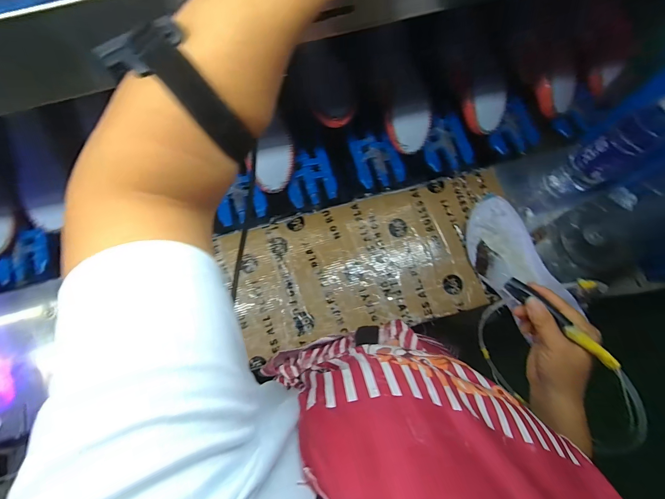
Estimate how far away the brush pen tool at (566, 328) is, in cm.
35.3
